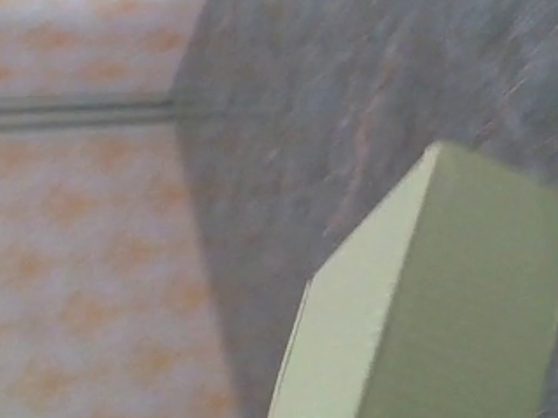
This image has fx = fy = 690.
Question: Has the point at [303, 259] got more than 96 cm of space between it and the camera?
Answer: No

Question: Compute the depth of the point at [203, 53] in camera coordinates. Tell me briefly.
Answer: Somewhere near 80.2 cm.

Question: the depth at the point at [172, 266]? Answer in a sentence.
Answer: That's 91.9 cm.

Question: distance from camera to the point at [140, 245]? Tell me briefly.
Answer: Approximately 91.6 cm.

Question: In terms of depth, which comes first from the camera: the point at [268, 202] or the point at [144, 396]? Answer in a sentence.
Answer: Pretty sure it's the point at [268, 202].

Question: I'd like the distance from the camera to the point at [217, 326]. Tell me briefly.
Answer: Looks like 90.8 cm.

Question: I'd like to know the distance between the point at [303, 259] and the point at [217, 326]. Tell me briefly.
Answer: Close to 33.0 cm.

